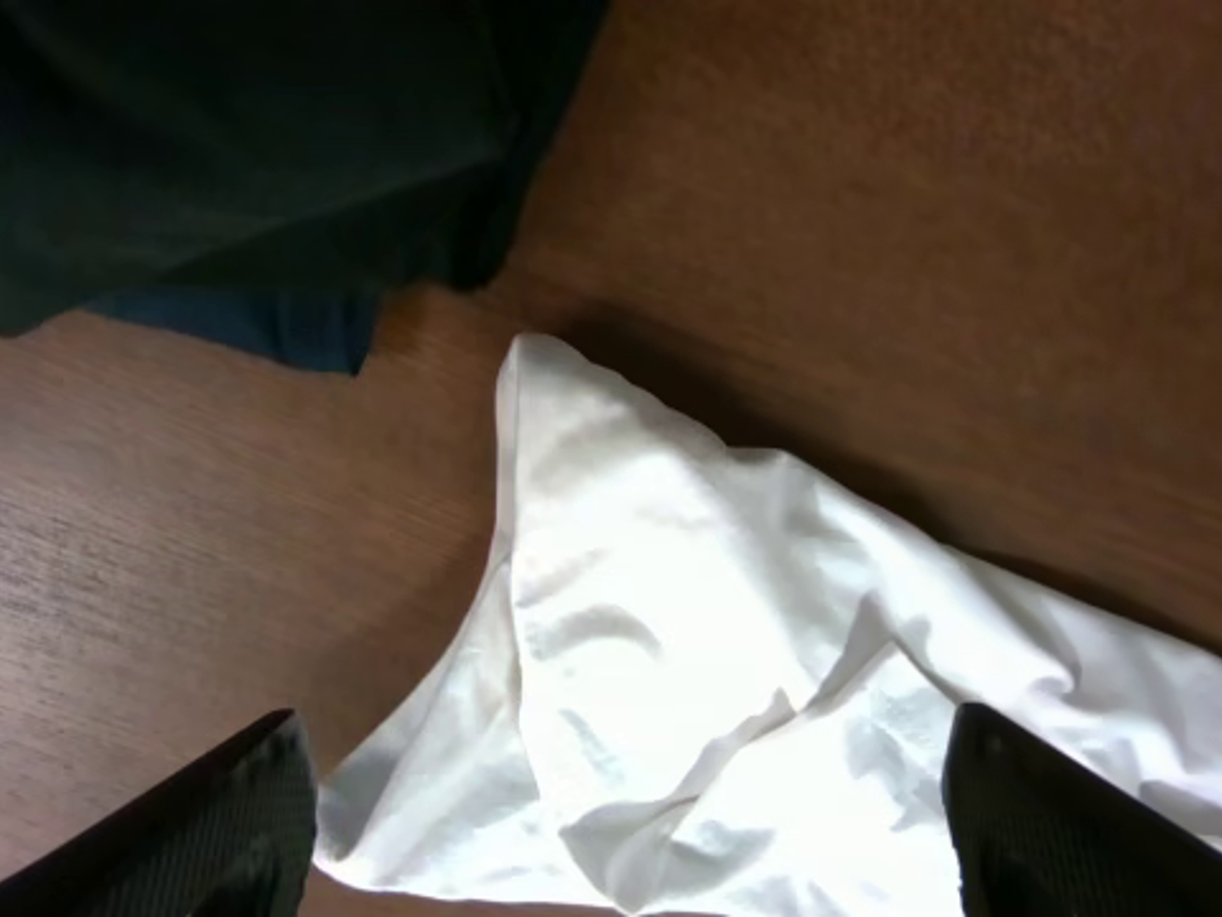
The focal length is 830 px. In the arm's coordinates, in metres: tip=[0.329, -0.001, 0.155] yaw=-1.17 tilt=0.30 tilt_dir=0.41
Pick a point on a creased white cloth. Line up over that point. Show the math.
Creased white cloth: at (660, 750)
Going straight down, the gripper lands at: (636, 513)
Gap right in the image ≈ 0.007 m
Gap up in the image ≈ -0.080 m
Image right, in the arm's axes = (cos(yaw), sin(yaw)) = (cos(-1.17), sin(-1.17)) = (0.390, -0.921)
Image up, in the arm's axes = (-sin(yaw), cos(yaw)) = (0.921, 0.390)
Move = gap right × image right + gap up × image up = 0.007 × (0.390, -0.921) + (-0.080) × (0.921, 0.390) = (-0.071, -0.038) m
Goal = tip + move = (0.329, -0.001) + (-0.071, -0.038) = (0.258, -0.039) m
Distance to move = √((-0.071)² + (-0.038)²) = 0.081 m
Already lined up (within 0.02 m)? 0.081 ≥ 0.02, so no
